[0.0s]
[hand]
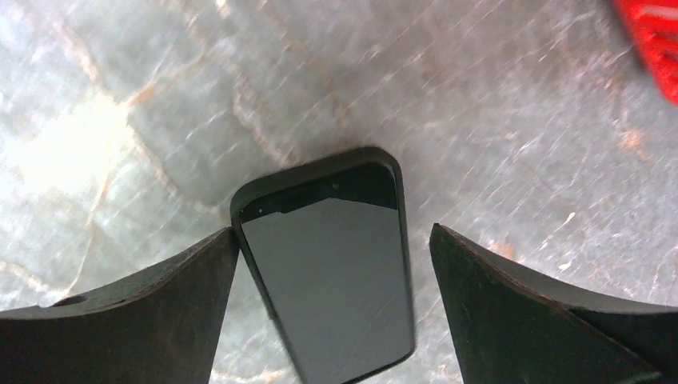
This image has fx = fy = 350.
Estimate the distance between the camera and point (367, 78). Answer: I'd estimate 139 mm.
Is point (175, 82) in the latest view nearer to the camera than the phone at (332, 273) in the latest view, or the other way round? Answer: Point (175, 82) in the latest view is in front.
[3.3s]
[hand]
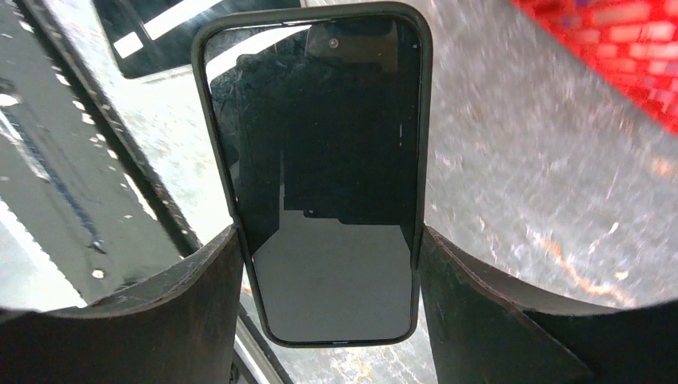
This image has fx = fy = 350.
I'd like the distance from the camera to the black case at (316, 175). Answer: Close to 126 mm.
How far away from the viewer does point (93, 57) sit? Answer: Close to 262 mm.
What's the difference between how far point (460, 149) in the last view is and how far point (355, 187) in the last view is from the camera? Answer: About 142 mm.
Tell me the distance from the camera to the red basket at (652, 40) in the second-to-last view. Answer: The depth is 149 mm.
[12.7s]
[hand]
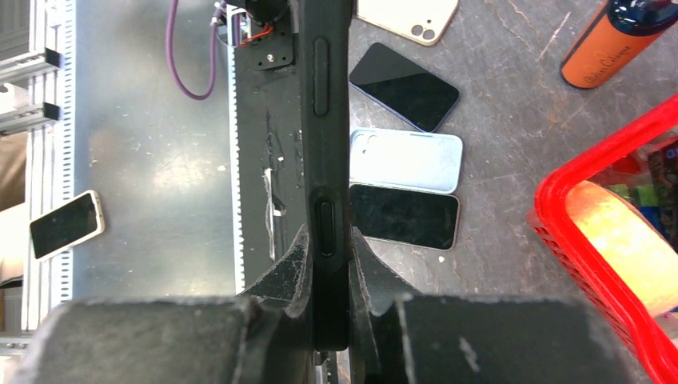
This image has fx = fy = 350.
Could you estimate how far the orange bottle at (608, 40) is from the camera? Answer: It's 312 mm away.
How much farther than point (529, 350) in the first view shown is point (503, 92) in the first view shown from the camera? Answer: The gap is 89 mm.
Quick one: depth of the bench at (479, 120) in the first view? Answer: The bench at (479, 120) in the first view sits about 165 mm away.
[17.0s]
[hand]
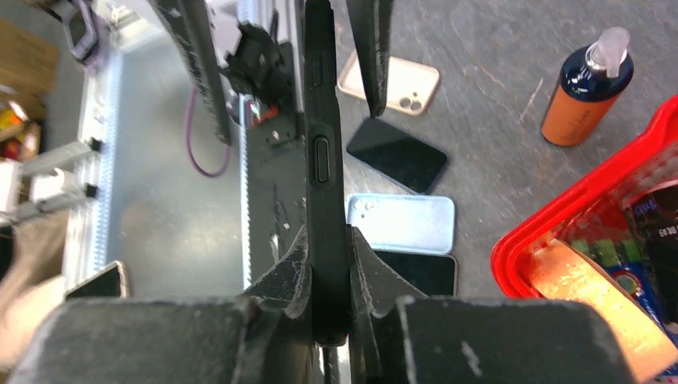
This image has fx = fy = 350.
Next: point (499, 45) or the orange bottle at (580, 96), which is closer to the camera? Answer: The orange bottle at (580, 96) is nearer.
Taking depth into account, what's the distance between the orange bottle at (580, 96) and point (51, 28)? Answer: 3520 mm or so.
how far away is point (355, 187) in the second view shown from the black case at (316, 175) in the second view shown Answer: It comes to 15 mm.
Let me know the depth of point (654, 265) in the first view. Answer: Around 293 mm.
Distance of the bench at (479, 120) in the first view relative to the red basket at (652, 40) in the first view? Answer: Around 78 mm, point to point.
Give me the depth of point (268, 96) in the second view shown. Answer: Around 112 mm.
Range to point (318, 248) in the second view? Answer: Somewhere near 142 mm.
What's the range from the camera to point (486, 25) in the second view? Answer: 243 mm or so.
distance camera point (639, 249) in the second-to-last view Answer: 224 mm.
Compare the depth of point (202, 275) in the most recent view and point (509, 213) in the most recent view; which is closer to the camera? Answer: Pretty sure it's point (509, 213) in the most recent view.
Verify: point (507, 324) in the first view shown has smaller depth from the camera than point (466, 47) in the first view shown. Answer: Yes
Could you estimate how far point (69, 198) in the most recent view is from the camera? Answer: 737 mm.
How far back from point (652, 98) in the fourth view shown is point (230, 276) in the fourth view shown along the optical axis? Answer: The gap is 163 mm.
